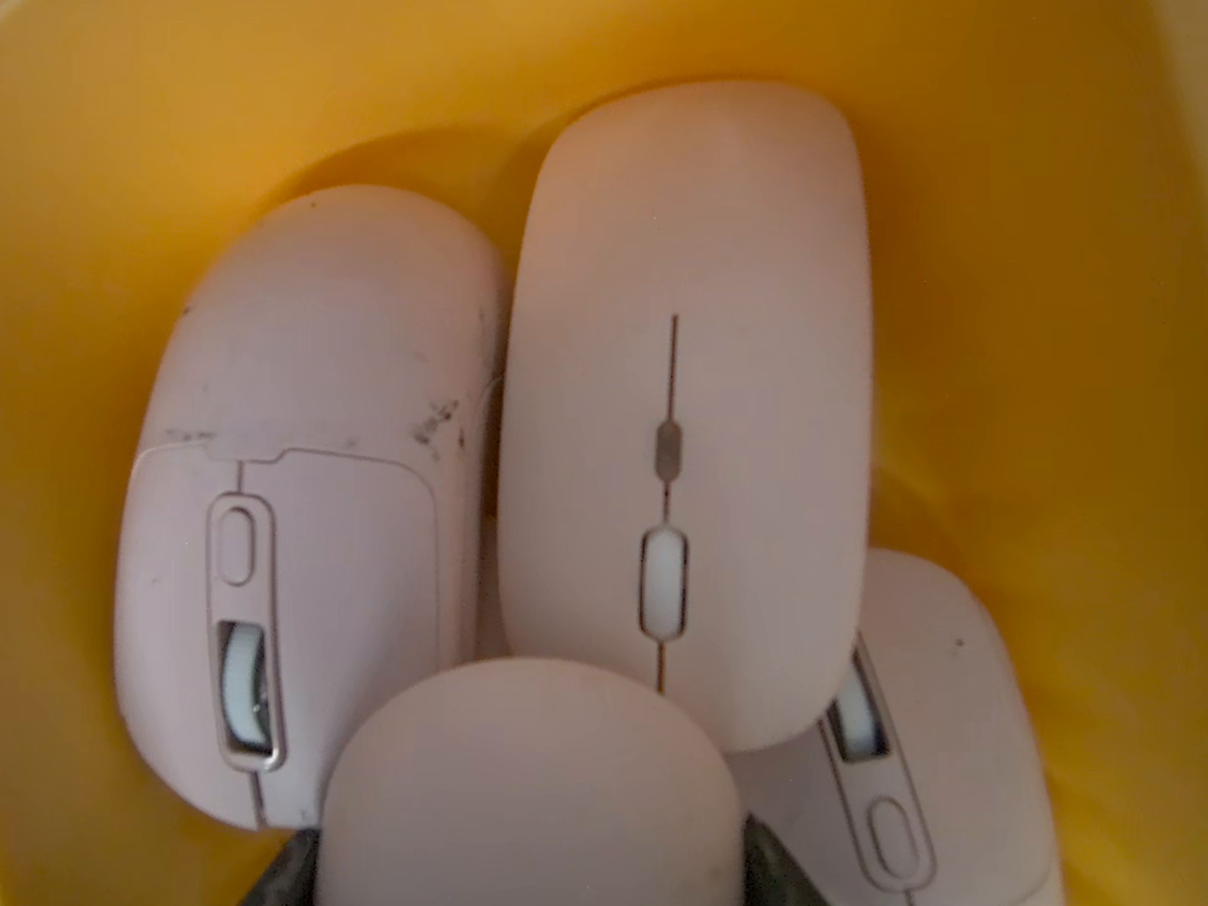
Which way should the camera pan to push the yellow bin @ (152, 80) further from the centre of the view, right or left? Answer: right
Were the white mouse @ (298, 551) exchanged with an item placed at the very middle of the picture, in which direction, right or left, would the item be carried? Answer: left
